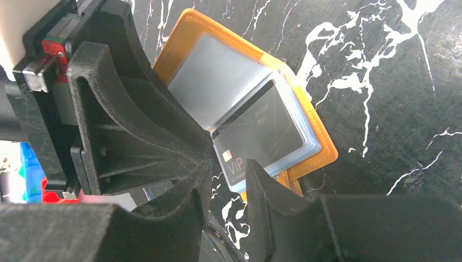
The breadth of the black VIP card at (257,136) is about 5.2 centimeters.
